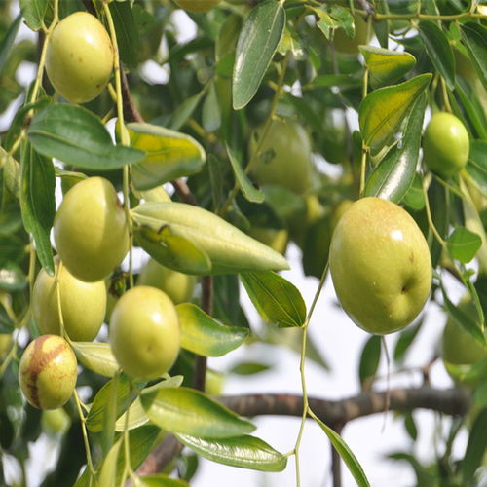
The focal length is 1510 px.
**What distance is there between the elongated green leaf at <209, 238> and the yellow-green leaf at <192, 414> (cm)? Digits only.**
5.2

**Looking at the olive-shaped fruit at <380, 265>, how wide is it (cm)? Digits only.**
3.3

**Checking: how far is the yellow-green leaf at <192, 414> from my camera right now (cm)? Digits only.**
44.5

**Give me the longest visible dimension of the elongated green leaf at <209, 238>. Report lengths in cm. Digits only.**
4.8

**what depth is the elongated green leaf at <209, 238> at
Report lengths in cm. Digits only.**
44.8

